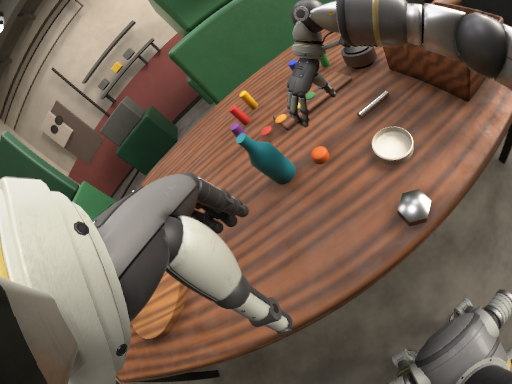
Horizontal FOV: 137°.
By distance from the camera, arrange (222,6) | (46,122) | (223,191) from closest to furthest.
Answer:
(223,191) < (222,6) < (46,122)

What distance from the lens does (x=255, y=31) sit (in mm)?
1291

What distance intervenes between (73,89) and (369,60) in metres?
6.08

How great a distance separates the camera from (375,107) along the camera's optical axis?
1.624 feet

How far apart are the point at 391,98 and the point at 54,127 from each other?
6.50 m

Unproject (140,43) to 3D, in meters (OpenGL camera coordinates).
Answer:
(-2.654, 3.412, -3.575)

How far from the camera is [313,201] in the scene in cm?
47.5

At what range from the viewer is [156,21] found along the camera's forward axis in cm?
338.0

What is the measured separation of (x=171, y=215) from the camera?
0.08 meters

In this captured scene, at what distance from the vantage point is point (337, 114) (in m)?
0.57

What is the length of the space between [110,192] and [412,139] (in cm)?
694.5

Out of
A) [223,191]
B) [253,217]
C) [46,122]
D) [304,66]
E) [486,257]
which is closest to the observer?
[223,191]

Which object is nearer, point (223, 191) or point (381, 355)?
point (223, 191)

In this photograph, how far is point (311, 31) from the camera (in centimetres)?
30.9

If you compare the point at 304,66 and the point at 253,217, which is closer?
the point at 304,66

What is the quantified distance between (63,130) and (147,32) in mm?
3220

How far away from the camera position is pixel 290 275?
1.359ft

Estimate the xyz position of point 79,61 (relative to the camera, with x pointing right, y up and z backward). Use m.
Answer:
(-4.194, 3.101, -3.157)

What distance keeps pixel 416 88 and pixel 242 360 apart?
1.67 m

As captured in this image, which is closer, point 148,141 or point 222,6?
point 222,6

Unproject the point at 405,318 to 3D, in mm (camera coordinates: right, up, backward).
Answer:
(758, -641, -762)

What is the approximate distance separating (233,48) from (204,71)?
0.915 ft

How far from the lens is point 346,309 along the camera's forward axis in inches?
38.64
